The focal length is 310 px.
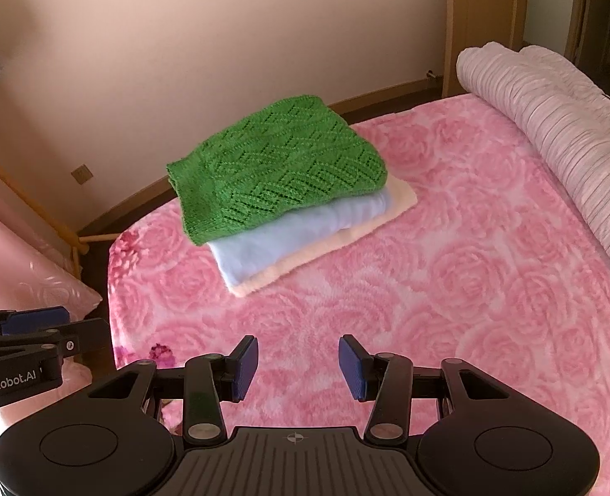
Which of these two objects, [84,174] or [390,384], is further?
[84,174]

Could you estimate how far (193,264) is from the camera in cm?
49.9

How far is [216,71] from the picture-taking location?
1115 millimetres

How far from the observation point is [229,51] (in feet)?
3.50

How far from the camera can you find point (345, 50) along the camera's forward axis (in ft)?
4.12

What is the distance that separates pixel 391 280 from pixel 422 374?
0.35m

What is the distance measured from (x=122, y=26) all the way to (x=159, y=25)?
0.14 metres

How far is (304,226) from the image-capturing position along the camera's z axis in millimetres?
415

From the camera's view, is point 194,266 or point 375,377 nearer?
point 375,377

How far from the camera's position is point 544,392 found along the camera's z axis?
295 mm

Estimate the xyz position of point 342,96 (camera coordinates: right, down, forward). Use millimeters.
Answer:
(199, -783, 1465)

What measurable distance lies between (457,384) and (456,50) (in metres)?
1.78

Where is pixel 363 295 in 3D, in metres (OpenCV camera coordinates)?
(0.080, 0.064, 0.417)

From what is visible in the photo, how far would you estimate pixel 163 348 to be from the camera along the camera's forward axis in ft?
1.40

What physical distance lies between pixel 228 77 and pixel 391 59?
84.6cm

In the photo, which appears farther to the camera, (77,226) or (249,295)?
(77,226)

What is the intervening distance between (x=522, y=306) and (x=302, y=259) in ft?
1.12

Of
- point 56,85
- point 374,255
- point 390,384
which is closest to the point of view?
point 390,384

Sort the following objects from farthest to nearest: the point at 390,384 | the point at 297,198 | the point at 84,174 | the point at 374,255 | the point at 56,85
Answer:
the point at 84,174
the point at 56,85
the point at 374,255
the point at 297,198
the point at 390,384

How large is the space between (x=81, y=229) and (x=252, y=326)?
4.769 ft

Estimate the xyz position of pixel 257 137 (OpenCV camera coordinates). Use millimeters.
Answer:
(-71, -169, 447)

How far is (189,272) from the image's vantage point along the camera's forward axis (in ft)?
1.61

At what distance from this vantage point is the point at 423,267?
0.43 meters
